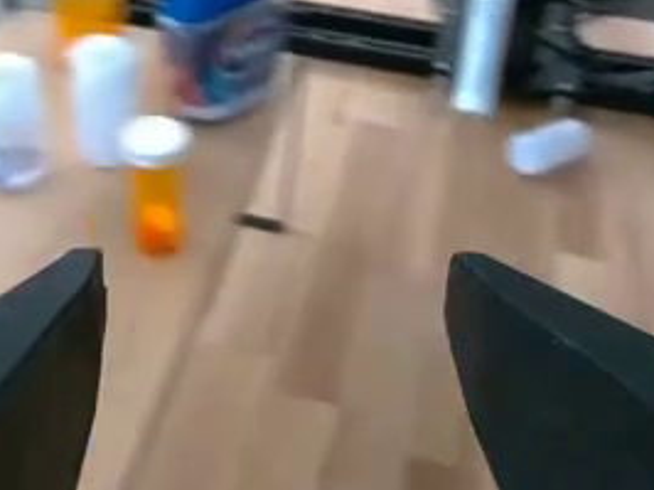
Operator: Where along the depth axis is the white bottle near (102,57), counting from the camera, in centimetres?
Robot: Estimated at 38.2 centimetres.
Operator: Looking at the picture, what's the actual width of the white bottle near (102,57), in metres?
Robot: Just about 0.031 metres.
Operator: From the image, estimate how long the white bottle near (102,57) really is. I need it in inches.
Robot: I'd say 2.6 inches.
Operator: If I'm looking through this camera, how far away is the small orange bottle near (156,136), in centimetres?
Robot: Roughly 33.2 centimetres.
